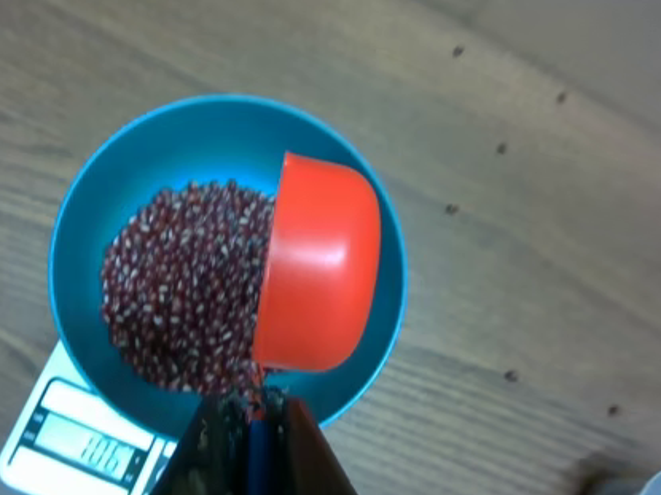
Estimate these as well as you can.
Question: How far is pixel 454,75 from where the picture was taken?
Answer: 42.6 cm

Question: Tell me the distance from the viewpoint to pixel 481,341.
Answer: 38.2 cm

Question: Q: distance between pixel 583,113 and pixel 454,75?
Answer: 11.9 cm

